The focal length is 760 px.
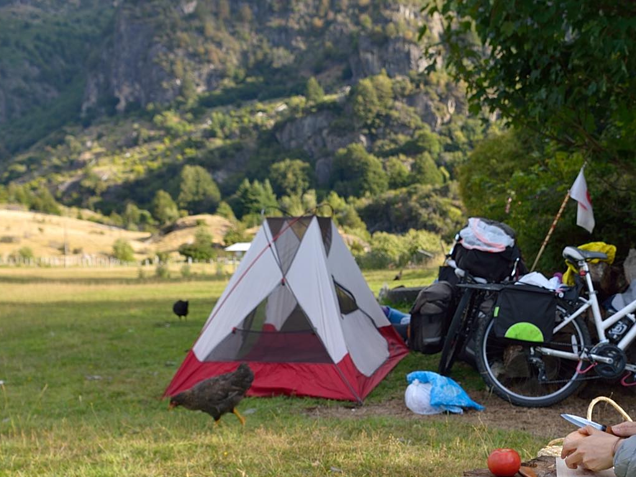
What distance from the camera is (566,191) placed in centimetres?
818

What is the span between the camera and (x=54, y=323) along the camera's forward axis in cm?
1446

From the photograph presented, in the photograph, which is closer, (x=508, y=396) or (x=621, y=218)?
(x=508, y=396)

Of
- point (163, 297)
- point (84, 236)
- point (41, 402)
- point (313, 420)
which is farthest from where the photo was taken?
point (84, 236)

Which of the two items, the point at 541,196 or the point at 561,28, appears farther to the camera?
the point at 541,196

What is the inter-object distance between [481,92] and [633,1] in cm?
174

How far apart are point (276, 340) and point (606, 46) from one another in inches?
162

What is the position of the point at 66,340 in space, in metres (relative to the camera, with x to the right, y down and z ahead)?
(-3.69, 1.54, 11.97)

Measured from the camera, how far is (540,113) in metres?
7.19

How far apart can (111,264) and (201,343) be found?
4634cm

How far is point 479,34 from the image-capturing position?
7.31m

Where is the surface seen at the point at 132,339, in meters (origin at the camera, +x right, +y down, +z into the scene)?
(-2.73, 1.53, 11.87)

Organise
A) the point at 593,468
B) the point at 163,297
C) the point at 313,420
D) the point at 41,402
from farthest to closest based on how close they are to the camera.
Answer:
1. the point at 163,297
2. the point at 41,402
3. the point at 313,420
4. the point at 593,468

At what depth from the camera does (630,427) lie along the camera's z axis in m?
2.31

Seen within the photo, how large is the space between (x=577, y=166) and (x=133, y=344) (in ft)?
22.0

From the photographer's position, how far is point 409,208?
64797 millimetres

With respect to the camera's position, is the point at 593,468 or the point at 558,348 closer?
the point at 593,468

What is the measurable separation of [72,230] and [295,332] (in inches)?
2940

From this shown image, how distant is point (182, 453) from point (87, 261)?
52998 mm

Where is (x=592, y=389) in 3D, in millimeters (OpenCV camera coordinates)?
(2525, 1387, 6677)

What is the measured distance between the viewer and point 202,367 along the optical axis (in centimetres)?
748

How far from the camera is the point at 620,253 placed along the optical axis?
25.4ft

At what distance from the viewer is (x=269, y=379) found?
7.37 metres
